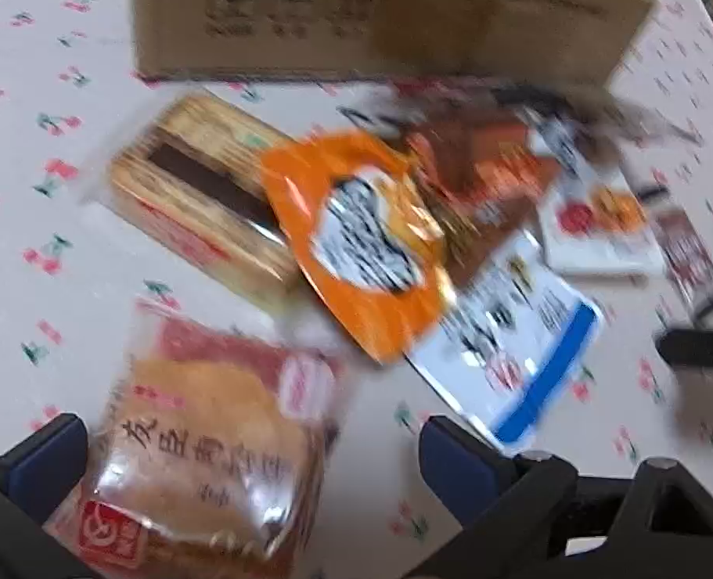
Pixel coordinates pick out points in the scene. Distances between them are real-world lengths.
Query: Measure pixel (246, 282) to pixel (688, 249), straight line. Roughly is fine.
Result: 230 millimetres.
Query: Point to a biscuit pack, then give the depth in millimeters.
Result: (201, 196), 183 millimetres
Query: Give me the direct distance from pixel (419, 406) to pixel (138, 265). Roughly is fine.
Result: 105 millimetres.
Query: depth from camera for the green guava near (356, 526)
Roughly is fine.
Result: Not visible.
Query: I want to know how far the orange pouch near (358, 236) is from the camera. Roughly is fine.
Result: 191 millimetres.
